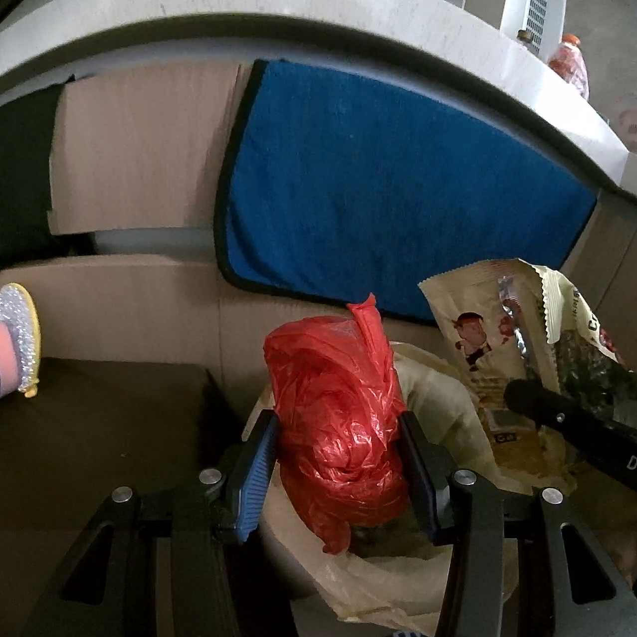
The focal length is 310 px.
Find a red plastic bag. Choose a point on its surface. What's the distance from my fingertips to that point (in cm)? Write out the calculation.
Where the fingertips would meet: at (335, 416), depth ≈ 13.1 cm
Red plastic bag: at (339, 401), depth ≈ 10.0 cm
Ahead = object depth - fingertip depth = 10.0 - 13.1 = -3.1 cm
Right of the fingertips ≈ 0.1 cm
Down from the fingertips ≈ -1.3 cm
Distance = √(ahead² + right² + down²) = √((-3.1)² + 0.1² + (-1.3)²) = 3.4 cm
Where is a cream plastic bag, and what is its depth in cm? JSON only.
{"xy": [397, 590], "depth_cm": 13.7}
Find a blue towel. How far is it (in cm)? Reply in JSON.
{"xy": [355, 187], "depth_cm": 20.2}
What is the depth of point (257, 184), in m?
0.18
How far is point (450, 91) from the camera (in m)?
0.17
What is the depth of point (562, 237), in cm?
26.4
